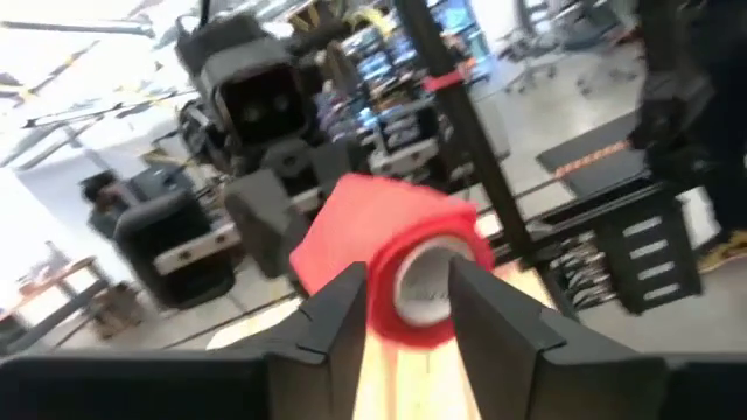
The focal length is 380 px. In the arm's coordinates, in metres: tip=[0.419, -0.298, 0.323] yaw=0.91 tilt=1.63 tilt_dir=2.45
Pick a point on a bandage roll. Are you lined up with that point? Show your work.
Bandage roll: pixel (407, 263)
Going straight down, the gripper lands at: (411, 279)
Gap right in the image ≈ 0.001 m
Gap up in the image ≈ 0.004 m
Image right, in the arm's axes = (cos(yaw), sin(yaw)) = (cos(0.91), sin(0.91)) = (0.614, 0.790)
Image up, in the arm's axes = (-sin(yaw), cos(yaw)) = (-0.790, 0.614)
Move = gap right × image right + gap up × image up = 0.001 × (0.614, 0.790) + 0.004 × (-0.790, 0.614) = (-0.003, 0.003) m
Goal = tip + move = (0.419, -0.298) + (-0.003, 0.003) = (0.416, -0.295) m
Distance to move = √((-0.003)² + 0.003²) = 0.004 m
Lined up (within 0.02 m)? 0.004 < 0.02, so yes
